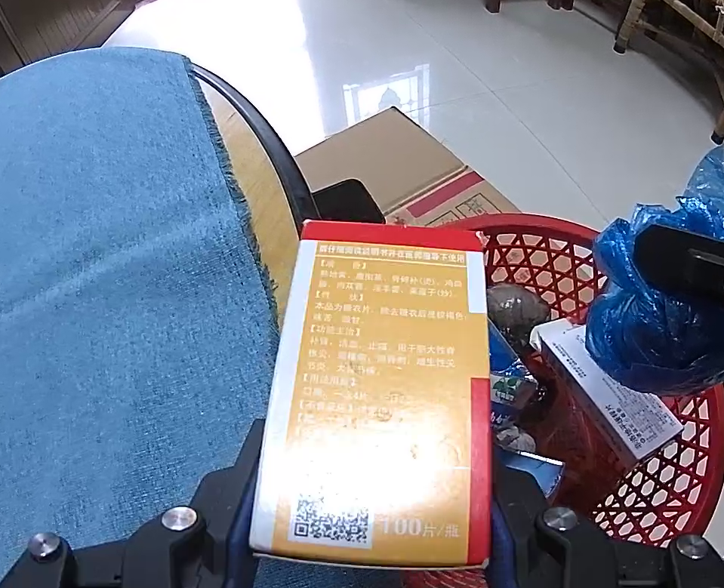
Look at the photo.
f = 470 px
- Depth estimate for point (577, 438), please. Give it in cm. Format: JSON
- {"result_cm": 29.8}
- How far away does point (195, 183) sit from the point where this was shot? Give it in cm. Format: JSON
- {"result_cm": 24.9}
- Need to know the nearer one: point (355, 91) or point (20, 366). Format: JSON
- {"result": "point (20, 366)"}
